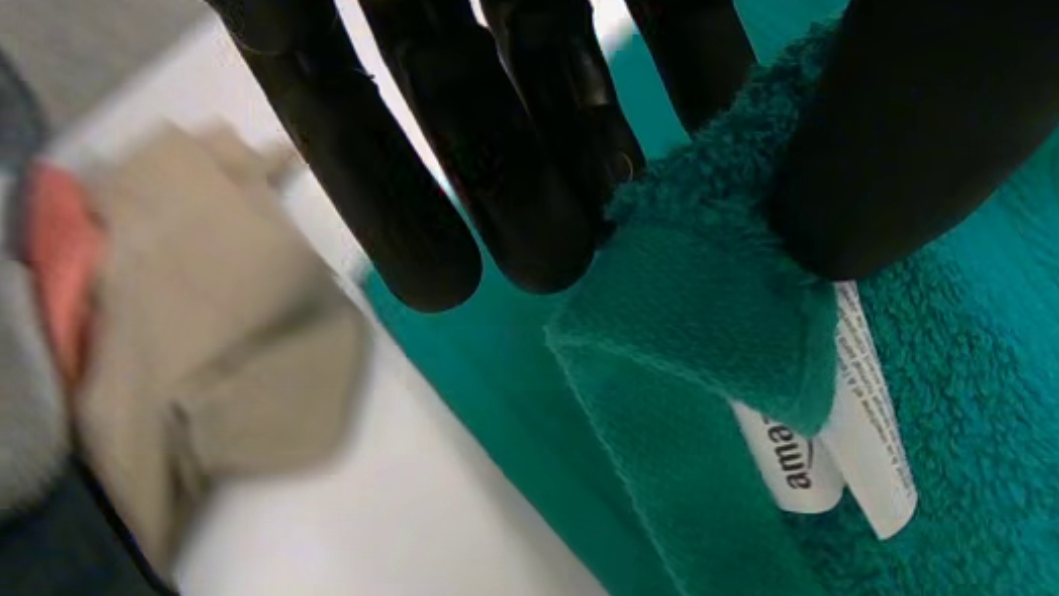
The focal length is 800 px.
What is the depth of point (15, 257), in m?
0.291
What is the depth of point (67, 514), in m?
0.232
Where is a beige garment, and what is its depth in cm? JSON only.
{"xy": [231, 342], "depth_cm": 24.0}
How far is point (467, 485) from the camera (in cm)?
23.3
